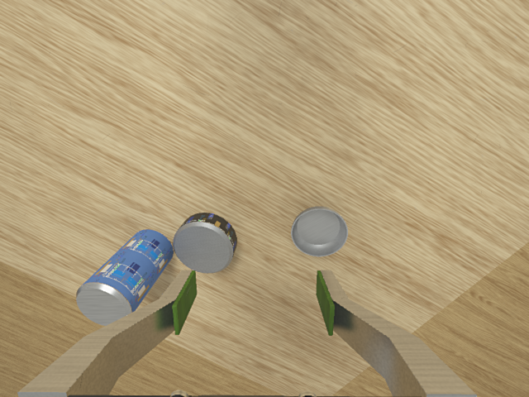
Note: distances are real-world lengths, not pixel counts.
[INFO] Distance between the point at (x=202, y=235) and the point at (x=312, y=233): 15 centimetres
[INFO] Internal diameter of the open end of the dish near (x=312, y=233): 7 centimetres
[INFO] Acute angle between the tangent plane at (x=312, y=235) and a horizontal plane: 0 deg
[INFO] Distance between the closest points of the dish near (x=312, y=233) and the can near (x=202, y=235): 8 centimetres
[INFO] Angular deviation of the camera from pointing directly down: 25 deg
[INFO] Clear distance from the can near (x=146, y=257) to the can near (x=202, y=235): 2 centimetres
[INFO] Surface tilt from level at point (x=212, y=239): 0 deg
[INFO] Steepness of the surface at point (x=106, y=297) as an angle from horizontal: 0 deg
